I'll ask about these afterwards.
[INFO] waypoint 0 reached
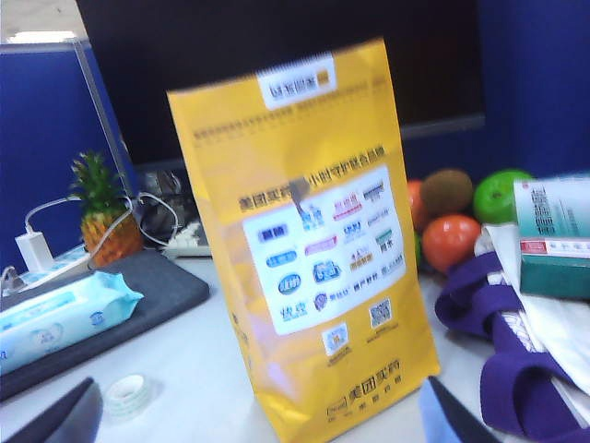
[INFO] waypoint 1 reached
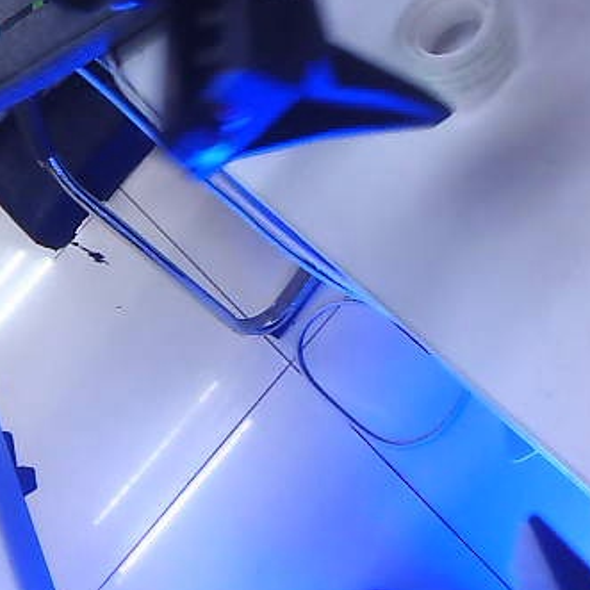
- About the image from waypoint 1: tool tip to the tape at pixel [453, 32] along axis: 0.259 m
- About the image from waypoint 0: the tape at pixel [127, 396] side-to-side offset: 0.172 m left
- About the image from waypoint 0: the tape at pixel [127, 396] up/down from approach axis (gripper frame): 0.297 m down
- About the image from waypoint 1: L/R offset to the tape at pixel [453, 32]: 0.074 m right
